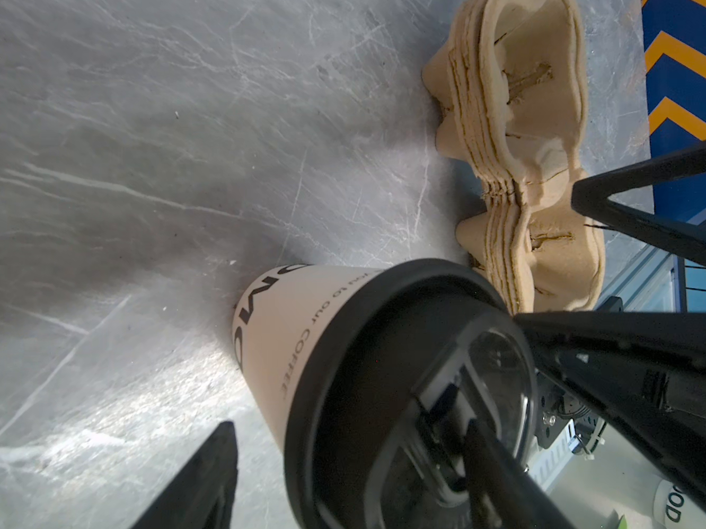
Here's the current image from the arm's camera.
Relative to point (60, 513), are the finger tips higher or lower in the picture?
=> Higher.
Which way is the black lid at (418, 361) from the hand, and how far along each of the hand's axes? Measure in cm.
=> Right: 1.6cm / up: 2.3cm / forward: 0.3cm.
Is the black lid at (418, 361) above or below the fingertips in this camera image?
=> Above.
